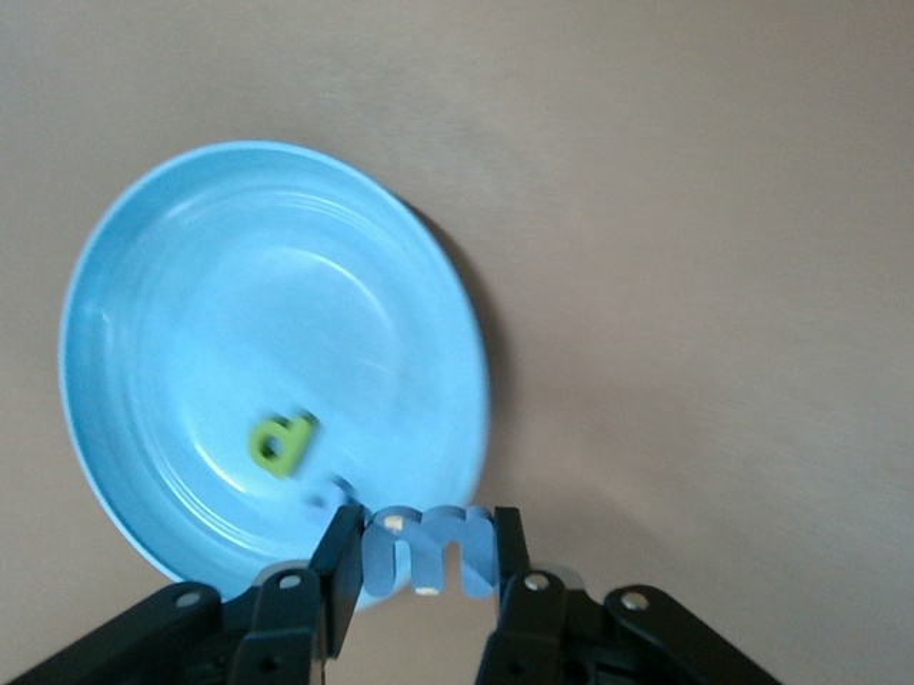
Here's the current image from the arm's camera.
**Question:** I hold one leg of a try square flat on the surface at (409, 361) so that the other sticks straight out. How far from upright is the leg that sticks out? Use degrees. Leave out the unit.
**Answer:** 15

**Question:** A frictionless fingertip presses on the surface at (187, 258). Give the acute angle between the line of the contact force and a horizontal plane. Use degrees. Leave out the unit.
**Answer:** 70

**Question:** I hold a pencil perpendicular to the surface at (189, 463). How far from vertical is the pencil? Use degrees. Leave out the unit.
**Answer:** 10

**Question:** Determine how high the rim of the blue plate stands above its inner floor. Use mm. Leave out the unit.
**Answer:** 20

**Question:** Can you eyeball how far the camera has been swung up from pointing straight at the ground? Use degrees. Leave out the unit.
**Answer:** 16

